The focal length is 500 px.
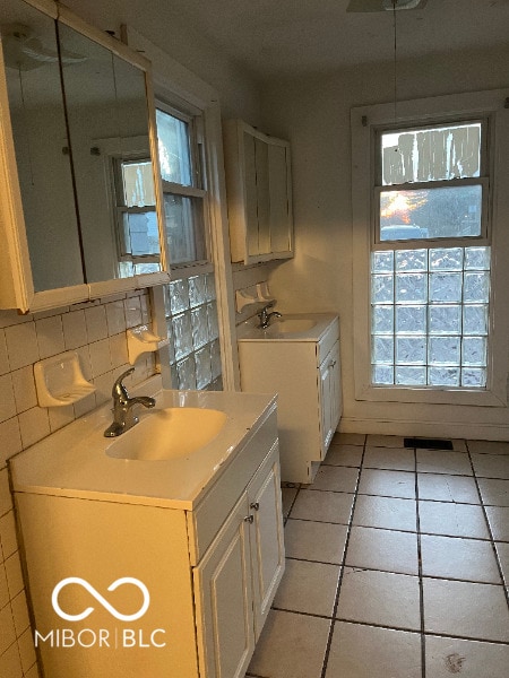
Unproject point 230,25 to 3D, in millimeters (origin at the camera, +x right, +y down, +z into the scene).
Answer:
(-117, -1510, 2389)

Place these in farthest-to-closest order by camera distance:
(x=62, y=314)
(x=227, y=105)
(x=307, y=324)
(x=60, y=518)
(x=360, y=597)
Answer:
(x=307, y=324), (x=227, y=105), (x=360, y=597), (x=62, y=314), (x=60, y=518)

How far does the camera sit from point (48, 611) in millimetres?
1330

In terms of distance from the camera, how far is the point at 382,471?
300 cm

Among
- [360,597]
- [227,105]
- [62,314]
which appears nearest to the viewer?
[62,314]

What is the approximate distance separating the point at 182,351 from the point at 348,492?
1.26 meters

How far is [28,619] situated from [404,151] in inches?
123

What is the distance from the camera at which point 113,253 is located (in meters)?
1.55

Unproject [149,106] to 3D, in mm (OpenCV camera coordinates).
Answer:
(-354, -787, 1682)

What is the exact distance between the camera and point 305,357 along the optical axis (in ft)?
9.01

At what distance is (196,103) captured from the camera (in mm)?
2365

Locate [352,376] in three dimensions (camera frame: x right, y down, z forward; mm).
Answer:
(695, 269, 3527)

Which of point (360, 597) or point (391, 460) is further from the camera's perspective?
point (391, 460)

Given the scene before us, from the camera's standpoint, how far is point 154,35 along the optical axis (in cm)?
198

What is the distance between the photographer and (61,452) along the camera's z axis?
1.41m

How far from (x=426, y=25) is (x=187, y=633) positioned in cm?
288

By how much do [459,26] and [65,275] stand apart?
2.49m

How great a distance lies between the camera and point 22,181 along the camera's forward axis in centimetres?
115

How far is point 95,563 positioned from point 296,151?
113 inches

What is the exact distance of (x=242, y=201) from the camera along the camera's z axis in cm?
266

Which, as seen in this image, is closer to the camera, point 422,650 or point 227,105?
point 422,650

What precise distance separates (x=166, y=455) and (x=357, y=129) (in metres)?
2.49

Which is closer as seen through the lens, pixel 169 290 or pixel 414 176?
pixel 169 290
